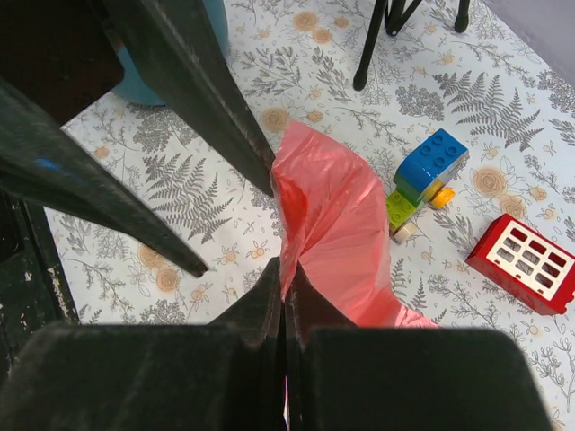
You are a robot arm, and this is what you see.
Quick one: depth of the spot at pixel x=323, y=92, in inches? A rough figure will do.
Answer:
20 inches
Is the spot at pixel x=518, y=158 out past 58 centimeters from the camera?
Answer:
no
